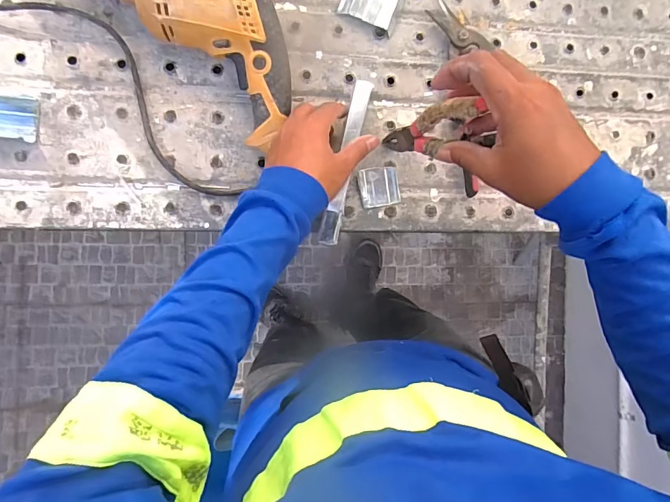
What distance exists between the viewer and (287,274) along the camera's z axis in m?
1.39

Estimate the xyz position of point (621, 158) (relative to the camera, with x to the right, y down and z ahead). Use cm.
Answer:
(37.9, -12.3, 53.1)

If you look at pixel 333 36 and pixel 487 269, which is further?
pixel 487 269

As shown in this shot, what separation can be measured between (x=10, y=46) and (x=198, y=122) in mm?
205

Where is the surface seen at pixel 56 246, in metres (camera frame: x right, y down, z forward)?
(-0.861, -0.019, 1.338)

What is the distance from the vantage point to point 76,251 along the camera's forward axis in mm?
1339

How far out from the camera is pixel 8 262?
133.9cm

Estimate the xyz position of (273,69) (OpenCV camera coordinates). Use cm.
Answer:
(-6.4, -18.9, 42.7)

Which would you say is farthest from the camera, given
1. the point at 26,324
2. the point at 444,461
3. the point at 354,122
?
the point at 26,324

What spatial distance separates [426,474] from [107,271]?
4.425 feet

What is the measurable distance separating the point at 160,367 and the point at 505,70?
0.30 metres

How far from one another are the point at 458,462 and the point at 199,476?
17.7 centimetres

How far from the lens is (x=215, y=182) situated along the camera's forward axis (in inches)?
18.83

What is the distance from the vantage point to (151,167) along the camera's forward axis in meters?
0.47

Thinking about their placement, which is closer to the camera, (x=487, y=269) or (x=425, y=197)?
(x=425, y=197)

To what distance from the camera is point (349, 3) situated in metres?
0.47

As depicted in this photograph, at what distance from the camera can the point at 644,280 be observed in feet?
0.86

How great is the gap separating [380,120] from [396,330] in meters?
1.10

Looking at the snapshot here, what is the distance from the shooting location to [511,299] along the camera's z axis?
1482 mm

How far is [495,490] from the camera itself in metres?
0.23

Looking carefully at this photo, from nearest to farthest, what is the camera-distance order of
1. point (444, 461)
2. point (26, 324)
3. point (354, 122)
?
1. point (444, 461)
2. point (354, 122)
3. point (26, 324)

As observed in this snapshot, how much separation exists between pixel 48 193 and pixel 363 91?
35.5 centimetres

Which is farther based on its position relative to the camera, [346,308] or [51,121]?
[346,308]
